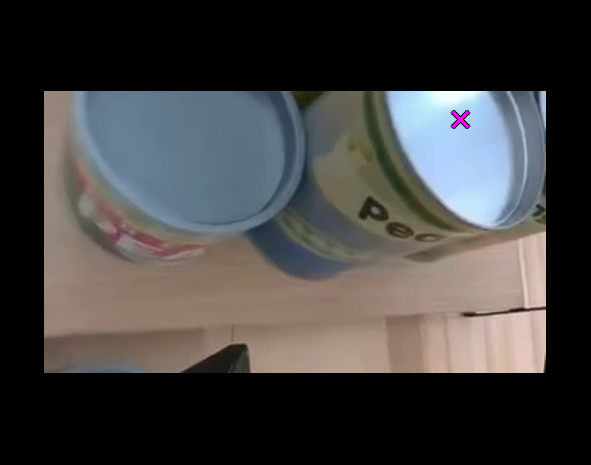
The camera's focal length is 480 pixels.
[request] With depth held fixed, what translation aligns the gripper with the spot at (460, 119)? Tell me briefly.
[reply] Approximately 1 inch right and 2 inches up.
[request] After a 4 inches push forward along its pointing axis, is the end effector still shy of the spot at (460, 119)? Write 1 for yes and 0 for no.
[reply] 0
